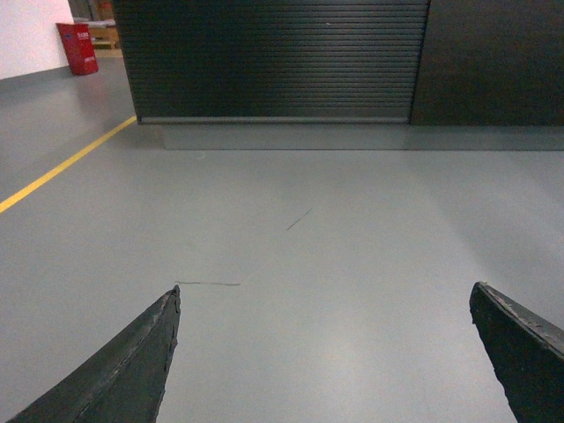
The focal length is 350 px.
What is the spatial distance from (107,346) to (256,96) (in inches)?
67.32

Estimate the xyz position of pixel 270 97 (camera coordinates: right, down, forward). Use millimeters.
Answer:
(-83, -576, 1671)

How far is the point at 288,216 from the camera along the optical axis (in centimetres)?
130.6

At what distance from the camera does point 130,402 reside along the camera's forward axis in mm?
76

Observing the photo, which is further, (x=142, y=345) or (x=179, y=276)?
(x=179, y=276)

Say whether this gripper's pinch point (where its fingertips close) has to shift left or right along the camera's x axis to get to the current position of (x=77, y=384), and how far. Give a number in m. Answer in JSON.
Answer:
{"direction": "left", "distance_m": 0.050}

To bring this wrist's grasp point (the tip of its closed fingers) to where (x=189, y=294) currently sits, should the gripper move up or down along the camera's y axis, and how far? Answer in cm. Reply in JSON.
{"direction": "down", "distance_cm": 18.4}

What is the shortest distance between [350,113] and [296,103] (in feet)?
0.863

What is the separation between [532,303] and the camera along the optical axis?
2.987ft

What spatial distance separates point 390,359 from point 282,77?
131.0 centimetres

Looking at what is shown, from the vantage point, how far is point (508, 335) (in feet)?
0.265

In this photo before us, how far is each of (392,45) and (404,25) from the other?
0.292 feet

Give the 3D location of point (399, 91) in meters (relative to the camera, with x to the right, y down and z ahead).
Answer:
(0.519, -0.596, 1.640)

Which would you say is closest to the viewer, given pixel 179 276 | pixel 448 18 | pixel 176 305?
pixel 176 305

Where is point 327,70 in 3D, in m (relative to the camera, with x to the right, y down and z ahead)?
(0.178, -0.675, 1.605)

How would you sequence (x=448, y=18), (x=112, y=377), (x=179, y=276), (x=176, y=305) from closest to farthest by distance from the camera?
(x=112, y=377)
(x=176, y=305)
(x=179, y=276)
(x=448, y=18)

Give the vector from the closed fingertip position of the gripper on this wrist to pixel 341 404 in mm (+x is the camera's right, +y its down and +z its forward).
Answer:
(96, 345, 593)

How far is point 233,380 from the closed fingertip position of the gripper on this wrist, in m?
0.719

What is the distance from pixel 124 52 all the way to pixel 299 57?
781 millimetres

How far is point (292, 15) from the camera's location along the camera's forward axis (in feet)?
4.910

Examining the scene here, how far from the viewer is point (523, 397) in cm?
7.8

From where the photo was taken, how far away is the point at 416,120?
1687 mm

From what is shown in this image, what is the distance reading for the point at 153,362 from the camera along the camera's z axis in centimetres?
8.4

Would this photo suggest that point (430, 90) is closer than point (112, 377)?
No

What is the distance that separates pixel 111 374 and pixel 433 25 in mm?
1774

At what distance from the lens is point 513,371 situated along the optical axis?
0.080 m

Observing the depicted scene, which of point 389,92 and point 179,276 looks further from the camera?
point 389,92
